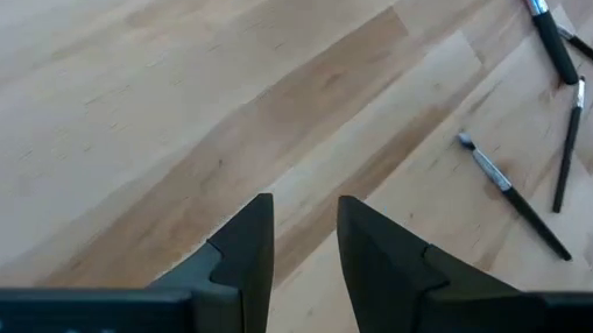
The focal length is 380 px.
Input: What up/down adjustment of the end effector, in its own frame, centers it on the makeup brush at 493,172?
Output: It's 2.1 in down.
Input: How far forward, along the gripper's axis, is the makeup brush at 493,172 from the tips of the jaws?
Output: 6.1 in forward.
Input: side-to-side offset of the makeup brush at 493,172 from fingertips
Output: Just about 5.7 in right.
